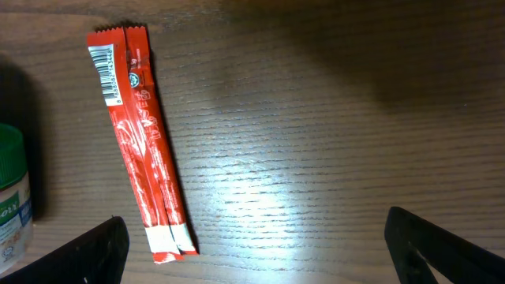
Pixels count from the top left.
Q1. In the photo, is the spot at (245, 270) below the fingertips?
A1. Yes

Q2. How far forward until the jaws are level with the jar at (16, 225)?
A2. 5.0 cm

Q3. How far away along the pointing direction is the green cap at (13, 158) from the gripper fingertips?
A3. 6.0 cm

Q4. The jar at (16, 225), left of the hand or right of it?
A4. Left

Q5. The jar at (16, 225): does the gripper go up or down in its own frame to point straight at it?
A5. Down

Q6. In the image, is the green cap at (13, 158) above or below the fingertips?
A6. Above

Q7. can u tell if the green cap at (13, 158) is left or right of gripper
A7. Left

